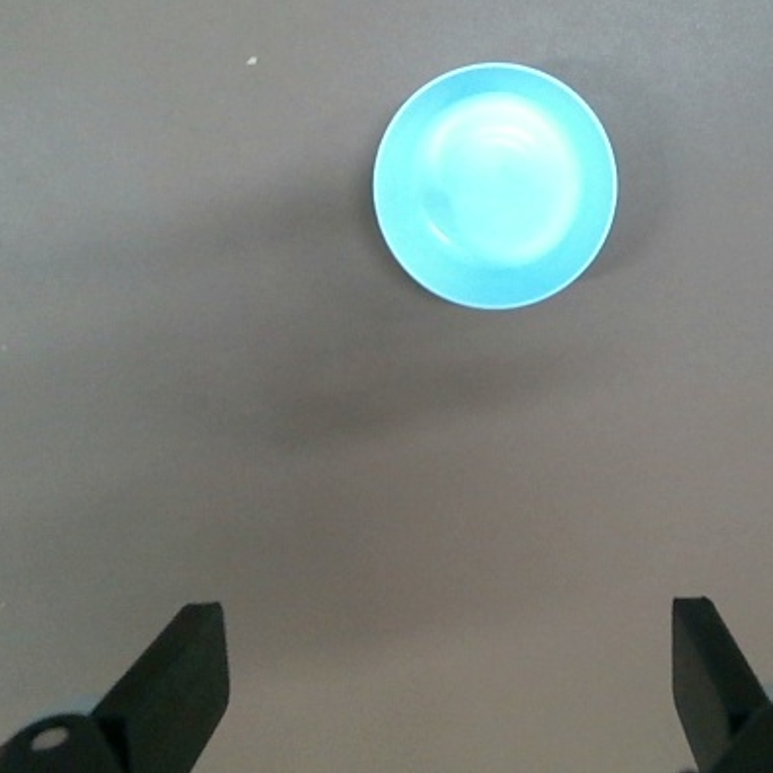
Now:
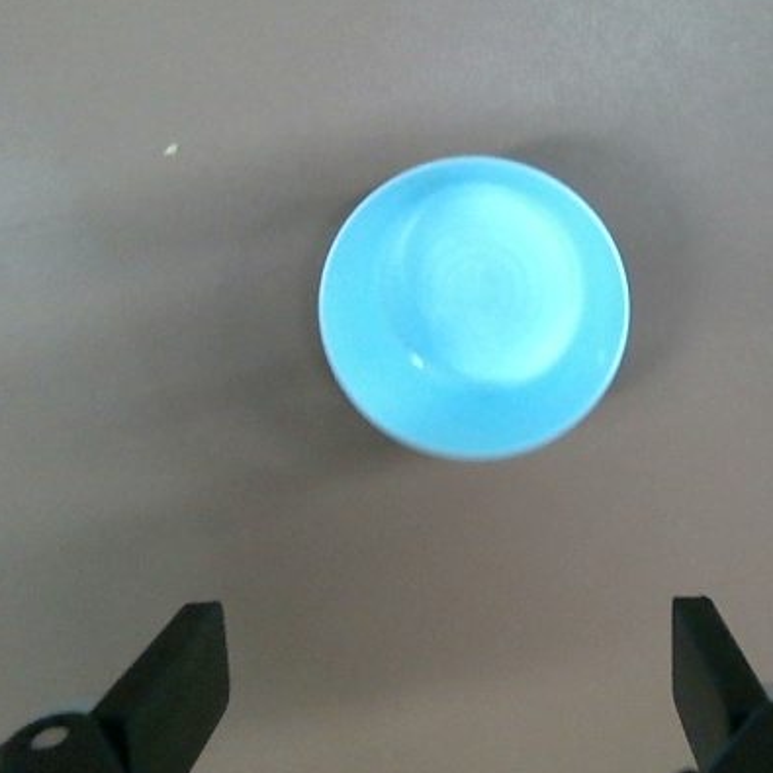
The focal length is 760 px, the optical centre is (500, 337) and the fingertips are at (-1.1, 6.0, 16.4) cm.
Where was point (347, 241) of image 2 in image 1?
[397, 129]
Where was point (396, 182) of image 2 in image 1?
[436, 82]
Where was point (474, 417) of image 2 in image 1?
[488, 282]
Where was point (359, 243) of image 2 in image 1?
[406, 131]
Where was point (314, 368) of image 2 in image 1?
[360, 232]
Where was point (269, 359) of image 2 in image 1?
[323, 227]
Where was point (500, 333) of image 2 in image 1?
[511, 218]
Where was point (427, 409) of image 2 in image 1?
[450, 275]
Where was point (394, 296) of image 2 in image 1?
[429, 179]
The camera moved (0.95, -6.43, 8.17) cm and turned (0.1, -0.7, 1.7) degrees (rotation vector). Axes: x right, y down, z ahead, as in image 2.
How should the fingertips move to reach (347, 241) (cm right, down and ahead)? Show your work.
In image 1: (397, 129)
Lens distortion: small
Without the rotation = (397, 129) rotated by (-0.1, 0.7, -1.7) degrees = (400, 134)
Shift in y = 134 - 241 = -107 px
Pixels from centre = 134 - 337 = -203 px
Depth = (focal length × move down - pixels from centre × move ahead) / shift = (760 × (-6.43) - (-203) × 8.17) / (-107) = (-4886.8 - (-1658.51)) / (-107) = -3228.29 / (-107) = 30.2 cm
Right of the camera = (x - centre x) × depth / focal length = (347 - 500) × 30.2 / 760 = -6.1 cm
Down from the camera = (y - centre y) × depth / focal length = (241 - 337) × 30.2 / 760 = -3.8 cm
From the fingertips = (right, down, depth) - fingertips = (-6.1, -3.8, 30.2) - (-1.1, 6.0, 16.4) = (-5.0, -9.8, 13.8) cm
If I closed now, would that point be between the fingertips? no
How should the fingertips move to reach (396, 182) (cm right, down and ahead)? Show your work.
In image 1: (436, 82)
Lens distortion: small
Without the rotation = (436, 82) rotated by (-0.1, 0.7, -1.7) degrees = (438, 86)
Shift in y = 86 - 182 = -96 px
Pixels from centre = 86 - 337 = -251 px
Depth = (focal length × move down - pixels from centre × move ahead) / shift = (760 × (-6.43) - (-251) × 8.17) / (-96) = (-4886.8 - (-2050.67)) / (-96) = -2836.13 / (-96) = 29.5 cm
Right of the camera = (x - centre x) × depth / focal length = (396 - 500) × 29.5 / 760 = -4.0 cm
Down from the camera = (y - centre y) × depth / focal length = (182 - 337) × 29.5 / 760 = -6.0 cm
From the fingertips = (right, down, depth) - fingertips = (-4.0, -6.0, 29.5) - (-1.1, 6.0, 16.4) = (-2.9, -12.0, 13.1) cm
If I closed now, would that point be between the fingertips? no
